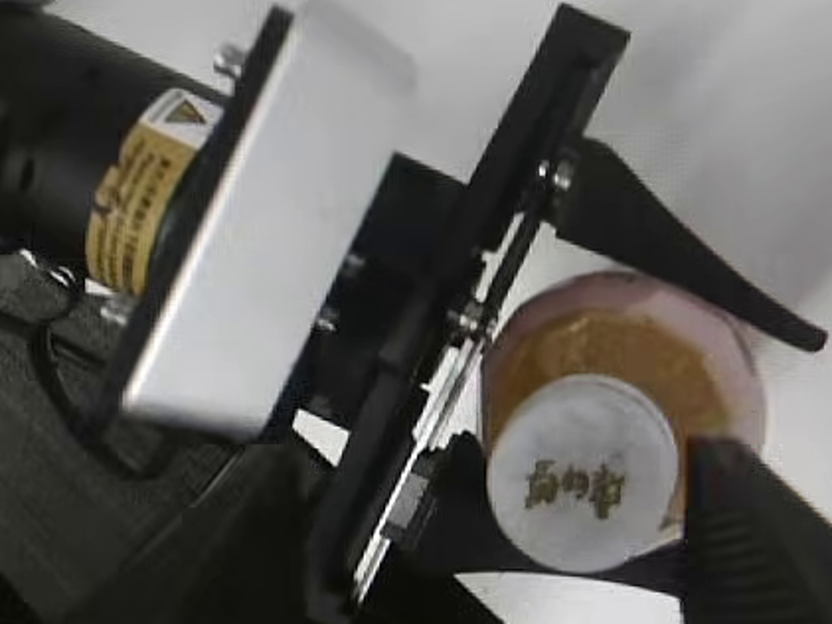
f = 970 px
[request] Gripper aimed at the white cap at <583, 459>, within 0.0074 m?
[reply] Nope
